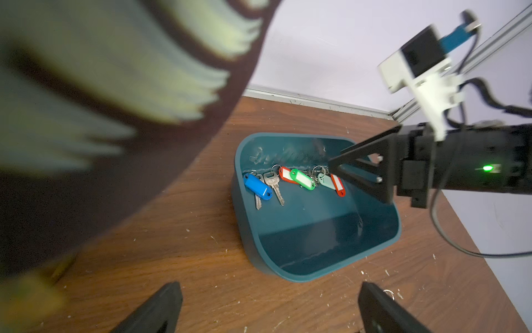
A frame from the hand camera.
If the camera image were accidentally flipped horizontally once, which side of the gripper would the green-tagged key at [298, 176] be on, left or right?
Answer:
left
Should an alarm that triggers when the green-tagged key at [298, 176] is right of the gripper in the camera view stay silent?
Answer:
no
